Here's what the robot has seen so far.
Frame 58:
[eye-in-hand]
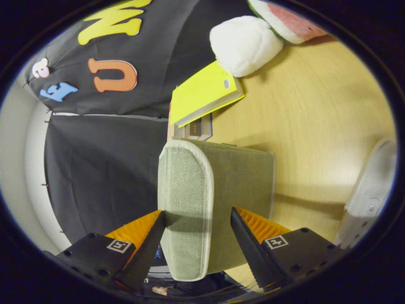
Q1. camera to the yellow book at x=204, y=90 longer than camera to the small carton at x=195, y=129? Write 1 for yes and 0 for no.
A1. 0

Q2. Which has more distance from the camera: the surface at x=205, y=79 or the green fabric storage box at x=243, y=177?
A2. the surface at x=205, y=79

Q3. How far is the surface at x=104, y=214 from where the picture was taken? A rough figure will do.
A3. 733 millimeters

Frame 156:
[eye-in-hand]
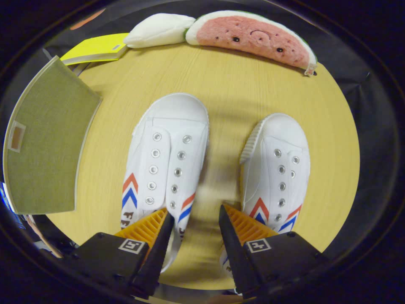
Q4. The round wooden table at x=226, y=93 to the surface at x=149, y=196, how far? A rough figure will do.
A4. 198 millimeters

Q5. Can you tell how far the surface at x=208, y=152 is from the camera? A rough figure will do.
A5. 169 millimeters

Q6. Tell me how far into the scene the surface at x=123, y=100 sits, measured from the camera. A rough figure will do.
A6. 196 millimeters

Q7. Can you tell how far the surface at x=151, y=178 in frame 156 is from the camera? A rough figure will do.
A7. 130 millimeters

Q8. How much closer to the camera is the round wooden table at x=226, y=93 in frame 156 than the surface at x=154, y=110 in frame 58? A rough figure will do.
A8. 628 millimeters

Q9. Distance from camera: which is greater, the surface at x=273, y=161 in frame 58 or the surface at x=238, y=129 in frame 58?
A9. the surface at x=238, y=129 in frame 58

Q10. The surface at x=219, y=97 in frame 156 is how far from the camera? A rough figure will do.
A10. 193 millimeters

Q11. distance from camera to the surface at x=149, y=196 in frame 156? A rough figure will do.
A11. 127 millimeters

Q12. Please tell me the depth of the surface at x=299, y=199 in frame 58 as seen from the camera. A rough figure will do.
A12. 150 millimeters

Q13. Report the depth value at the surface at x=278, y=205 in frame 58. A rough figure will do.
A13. 184 millimeters

